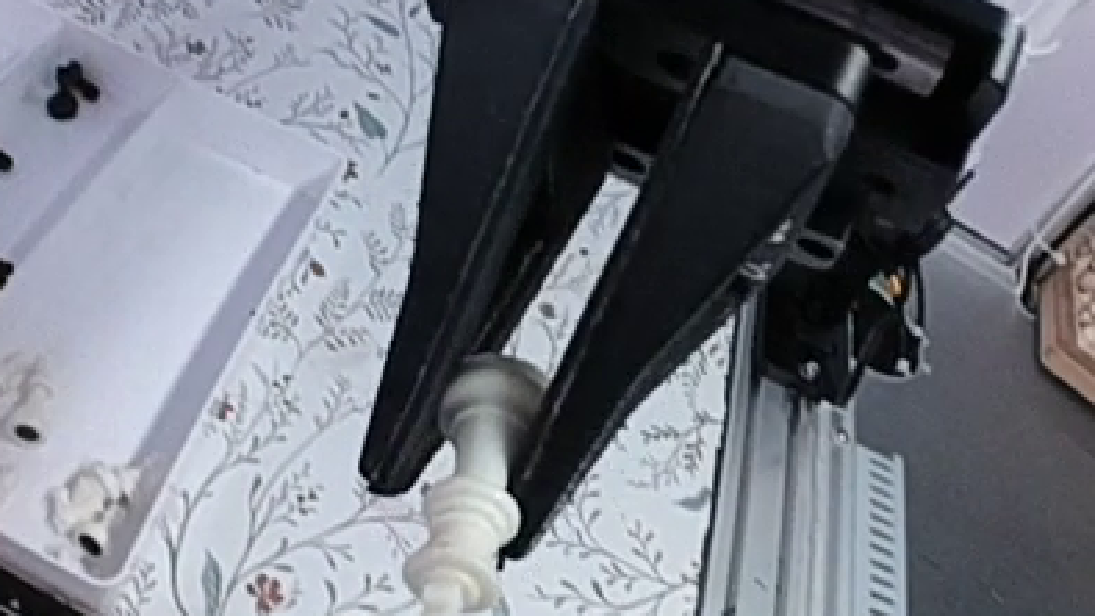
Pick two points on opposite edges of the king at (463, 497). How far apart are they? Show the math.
True size ≈ 1.3 cm
Opposite edges: (427, 489), (519, 510)
Size in pixels = √((519 − 427)² + (510 − 489)²) = 94 px
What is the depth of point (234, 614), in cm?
31.9
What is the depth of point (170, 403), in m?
0.369
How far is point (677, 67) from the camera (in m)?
0.143
